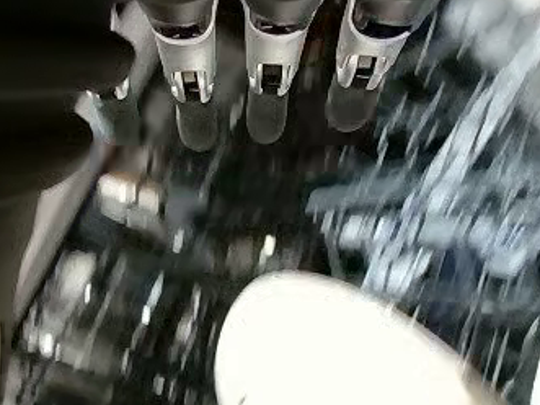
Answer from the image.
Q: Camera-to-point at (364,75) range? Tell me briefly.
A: It's 14.8 centimeters away.
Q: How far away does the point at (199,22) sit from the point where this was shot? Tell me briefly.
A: Somewhere near 12.5 centimeters.
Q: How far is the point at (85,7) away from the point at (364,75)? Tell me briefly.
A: 10.1 centimeters
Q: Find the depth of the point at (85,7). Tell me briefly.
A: About 5.8 centimeters.
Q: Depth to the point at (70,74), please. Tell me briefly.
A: Maybe 5.8 centimeters.
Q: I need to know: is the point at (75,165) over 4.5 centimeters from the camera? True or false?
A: True
